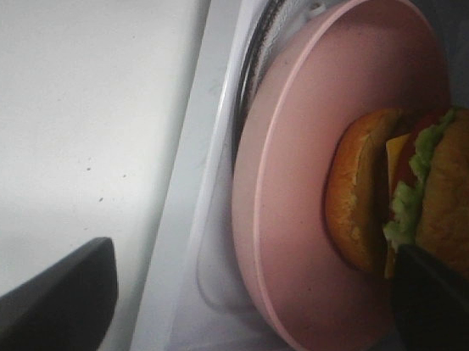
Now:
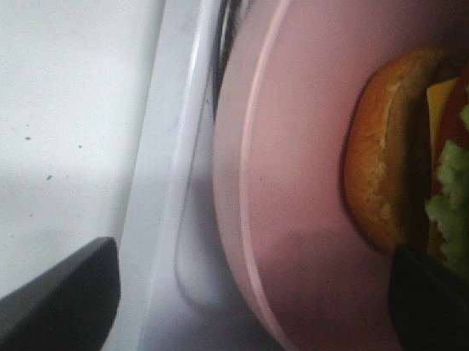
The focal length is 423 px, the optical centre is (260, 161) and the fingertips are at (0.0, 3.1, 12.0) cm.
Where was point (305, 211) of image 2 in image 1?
[297, 232]
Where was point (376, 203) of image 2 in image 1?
[348, 226]
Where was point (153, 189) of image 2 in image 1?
[181, 214]
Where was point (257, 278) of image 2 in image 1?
[263, 279]
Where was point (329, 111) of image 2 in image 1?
[316, 154]
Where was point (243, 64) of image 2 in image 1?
[257, 123]
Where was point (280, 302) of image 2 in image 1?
[276, 302]
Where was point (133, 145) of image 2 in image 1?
[165, 177]
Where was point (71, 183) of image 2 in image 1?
[116, 204]
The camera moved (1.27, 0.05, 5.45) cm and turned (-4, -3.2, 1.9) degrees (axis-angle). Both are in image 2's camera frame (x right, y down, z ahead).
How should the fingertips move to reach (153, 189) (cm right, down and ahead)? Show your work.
Match in image 1: (181, 214)
Lens distortion: small
With the camera's turn undone = (181, 214) rotated by (4, 3.2, -1.9) degrees = (207, 186)
Disparity in x = 207 - 153 = 54 px
Pixels from centre = 207 - 260 = -53 px
Depth = (focal length * move right - pixels from centre * move ahead) / disparity = (423 * 1.27 - (-53) * 5.45) / 54 = (537.21 - (-288.85)) / 54 = 826.06 / 54 = 15.3 cm
Right of the camera = (x - centre x) * depth / focal length = (153 - 260) * 15.3 / 423 = -3.9 cm
Down from the camera = (y - centre y) * depth / focal length = (189 - 161) * 15.3 / 423 = 1.0 cm
From the fingertips = (right, down, depth) - fingertips = (-3.9, 1.0, 15.3) - (0.0, 3.1, 12.0) = (-3.9, -2.1, 3.3) cm
Is that point where the fingertips would close? no
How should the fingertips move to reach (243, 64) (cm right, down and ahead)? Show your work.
Match in image 1: (257, 123)
Lens distortion: small
With the camera's turn undone = (257, 123) rotated by (4, 3.2, -1.9) degrees = (279, 93)
Disparity in x = 279 - 243 = 36 px
Pixels from centre = 279 - 260 = 19 px
Depth = (focal length * move right - pixels from centre * move ahead) / disparity = (423 * 1.27 - 19 * 5.45) / 36 = (537.21 - 103.55) / 36 = 433.66 / 36 = 12.0 cm
Right of the camera = (x - centre x) * depth / focal length = (243 - 260) * 12.0 / 423 = -0.5 cm
Down from the camera = (y - centre y) * depth / focal length = (64 - 161) * 12.0 / 423 = -2.8 cm
From the fingertips = (right, down, depth) - fingertips = (-0.5, -2.8, 12.0) - (0.0, 3.1, 12.0) = (-0.5, -5.9, 0.0) cm
Is that point where the fingertips would close? no
